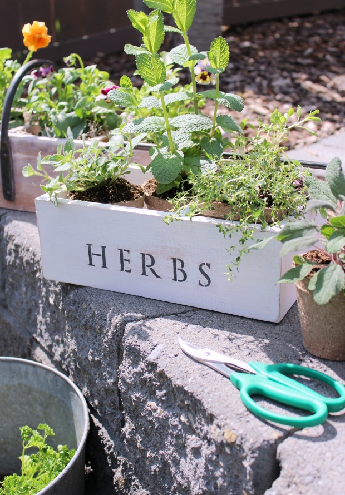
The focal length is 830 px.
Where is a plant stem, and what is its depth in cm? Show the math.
Location: (192, 74)
Edge pixels: (185, 32), (197, 114)
Size in pixels = sqrt((197 - 185)^2 + (114 - 32)^2) = 83 px
Real size: about 8.6 cm
Distance = focal length * real size / size in pixels = 830 * 8.6 / 83 = 86.0 cm
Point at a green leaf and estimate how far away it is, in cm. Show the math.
Location: (154, 31)
Edge pixels: (152, 53), (157, 9)
Size in pixels = sqrt((157 - 152)^2 + (53 - 9)^2) = 44 px
Real size: about 4.5 cm
Distance = focal length * real size / size in pixels = 830 * 4.5 / 44 = 84.9 cm
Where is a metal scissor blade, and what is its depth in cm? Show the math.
Location: (213, 359)
Edge pixels: (178, 342), (255, 373)
Size in pixels = sqrt((255 - 178)^2 + (373 - 342)^2) = 83 px
Real size: about 7.8 cm
Distance = focal length * real size / size in pixels = 830 * 7.8 / 83 = 78.0 cm
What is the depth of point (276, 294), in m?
0.837
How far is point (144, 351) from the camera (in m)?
0.837
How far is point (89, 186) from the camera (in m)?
0.918
